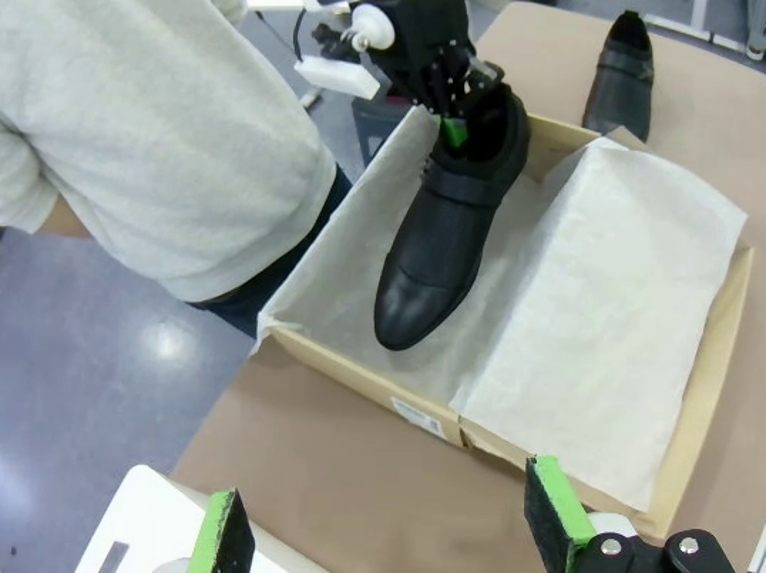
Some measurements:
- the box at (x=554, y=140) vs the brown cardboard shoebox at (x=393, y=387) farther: The box
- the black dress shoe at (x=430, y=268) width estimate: 7.3 cm
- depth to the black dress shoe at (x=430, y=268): 45.9 cm
